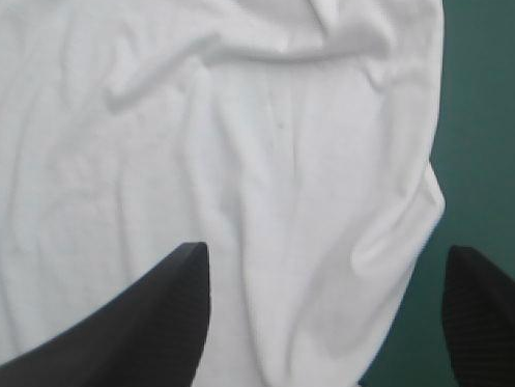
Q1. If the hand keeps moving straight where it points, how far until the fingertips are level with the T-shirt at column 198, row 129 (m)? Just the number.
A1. 0.24

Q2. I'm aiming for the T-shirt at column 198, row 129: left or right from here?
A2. left

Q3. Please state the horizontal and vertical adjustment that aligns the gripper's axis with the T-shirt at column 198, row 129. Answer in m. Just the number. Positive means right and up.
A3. -0.09, -0.04

